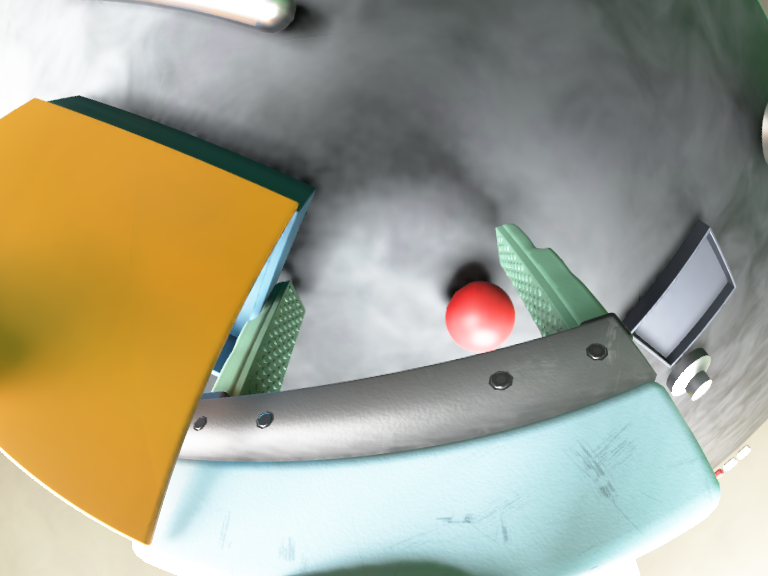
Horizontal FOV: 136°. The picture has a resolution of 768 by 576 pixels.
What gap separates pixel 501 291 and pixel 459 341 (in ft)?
0.104

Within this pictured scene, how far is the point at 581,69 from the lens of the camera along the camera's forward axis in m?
0.106

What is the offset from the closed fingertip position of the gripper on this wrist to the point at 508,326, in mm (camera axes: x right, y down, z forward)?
(54, 26, -8)

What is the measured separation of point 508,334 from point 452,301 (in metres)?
0.032

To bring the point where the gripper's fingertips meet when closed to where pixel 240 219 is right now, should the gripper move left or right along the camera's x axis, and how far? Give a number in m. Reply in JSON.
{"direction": "left", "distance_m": 0.049}

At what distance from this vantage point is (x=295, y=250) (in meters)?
0.157

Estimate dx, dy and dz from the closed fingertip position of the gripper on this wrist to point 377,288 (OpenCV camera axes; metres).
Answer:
(-0.008, 0.008, 0.017)

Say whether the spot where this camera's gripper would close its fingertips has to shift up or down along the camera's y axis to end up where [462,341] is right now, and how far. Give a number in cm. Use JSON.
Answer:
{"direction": "down", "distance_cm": 3.4}

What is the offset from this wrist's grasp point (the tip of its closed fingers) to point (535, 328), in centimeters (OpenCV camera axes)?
(8.9, 3.3, 3.3)

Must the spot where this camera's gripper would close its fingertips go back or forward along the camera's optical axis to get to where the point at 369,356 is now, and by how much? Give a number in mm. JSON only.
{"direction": "forward", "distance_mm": 43}

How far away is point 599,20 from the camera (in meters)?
0.090

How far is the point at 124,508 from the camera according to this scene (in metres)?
0.036

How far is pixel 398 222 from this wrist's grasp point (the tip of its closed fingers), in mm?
23

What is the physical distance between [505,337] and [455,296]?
32mm

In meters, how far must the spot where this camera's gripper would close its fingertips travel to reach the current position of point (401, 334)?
0.049

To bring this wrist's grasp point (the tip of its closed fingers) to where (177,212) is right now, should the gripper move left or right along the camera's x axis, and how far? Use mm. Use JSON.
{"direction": "left", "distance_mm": 66}

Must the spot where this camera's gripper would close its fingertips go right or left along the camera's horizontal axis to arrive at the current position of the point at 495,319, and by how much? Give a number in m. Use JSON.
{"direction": "right", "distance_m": 0.046}

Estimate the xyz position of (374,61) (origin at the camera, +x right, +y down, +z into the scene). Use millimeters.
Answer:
(-4, -93, 111)

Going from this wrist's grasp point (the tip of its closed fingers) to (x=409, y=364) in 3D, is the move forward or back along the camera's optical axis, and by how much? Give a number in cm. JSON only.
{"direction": "forward", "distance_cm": 4.7}

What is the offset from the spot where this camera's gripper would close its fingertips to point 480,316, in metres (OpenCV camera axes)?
(0.039, 0.021, -0.010)
